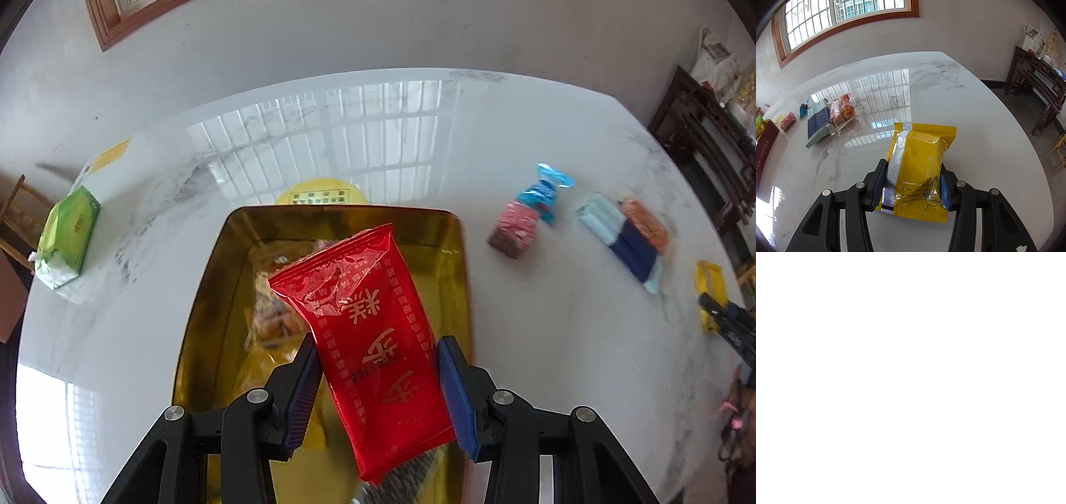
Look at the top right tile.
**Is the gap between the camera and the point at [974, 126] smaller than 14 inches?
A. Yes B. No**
A

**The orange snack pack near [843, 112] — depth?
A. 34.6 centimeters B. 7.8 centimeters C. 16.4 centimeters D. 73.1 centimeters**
C

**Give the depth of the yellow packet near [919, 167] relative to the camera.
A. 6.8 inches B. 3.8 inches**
B

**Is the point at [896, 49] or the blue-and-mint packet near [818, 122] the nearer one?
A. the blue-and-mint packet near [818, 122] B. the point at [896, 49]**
A

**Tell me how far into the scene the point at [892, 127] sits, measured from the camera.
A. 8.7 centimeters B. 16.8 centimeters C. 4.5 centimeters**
B

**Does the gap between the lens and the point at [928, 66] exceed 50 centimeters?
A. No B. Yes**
A

